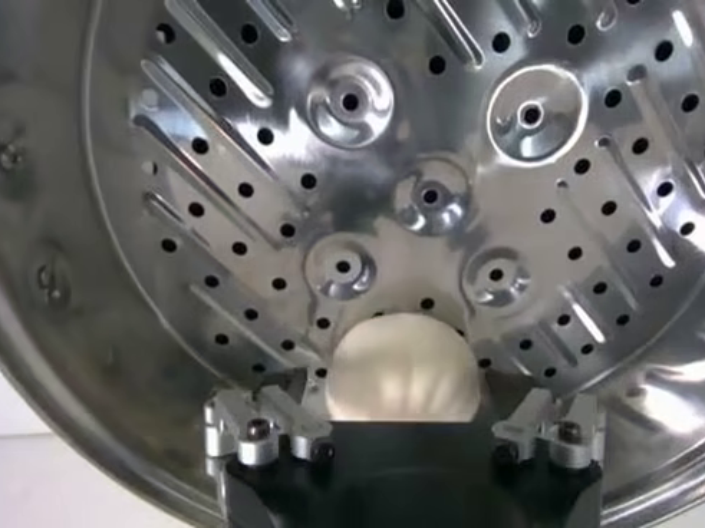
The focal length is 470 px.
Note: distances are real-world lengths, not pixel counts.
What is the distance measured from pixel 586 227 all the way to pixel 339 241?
0.366ft

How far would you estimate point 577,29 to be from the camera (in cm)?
16.9

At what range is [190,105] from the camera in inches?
7.38

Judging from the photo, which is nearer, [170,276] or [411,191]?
[411,191]

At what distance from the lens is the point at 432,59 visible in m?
0.176

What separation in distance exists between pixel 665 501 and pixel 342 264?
0.544 feet

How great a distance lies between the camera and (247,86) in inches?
7.22

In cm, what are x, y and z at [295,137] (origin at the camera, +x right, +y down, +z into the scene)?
(-2.3, -5.1, 19.2)

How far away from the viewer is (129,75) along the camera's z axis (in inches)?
7.15

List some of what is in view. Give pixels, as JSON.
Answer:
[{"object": "smooth cream bun", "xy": [399, 376]}]

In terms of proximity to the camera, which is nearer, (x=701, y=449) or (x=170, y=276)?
(x=701, y=449)

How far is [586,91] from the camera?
17.9 centimetres

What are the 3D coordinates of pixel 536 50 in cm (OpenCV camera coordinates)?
(6.9, -8.0, 17.3)

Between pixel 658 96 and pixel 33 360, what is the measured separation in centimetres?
24.8

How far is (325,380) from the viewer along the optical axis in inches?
10.14

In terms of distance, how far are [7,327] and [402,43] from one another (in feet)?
0.541

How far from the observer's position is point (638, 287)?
21.8 cm

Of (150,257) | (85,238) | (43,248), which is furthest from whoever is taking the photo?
(150,257)
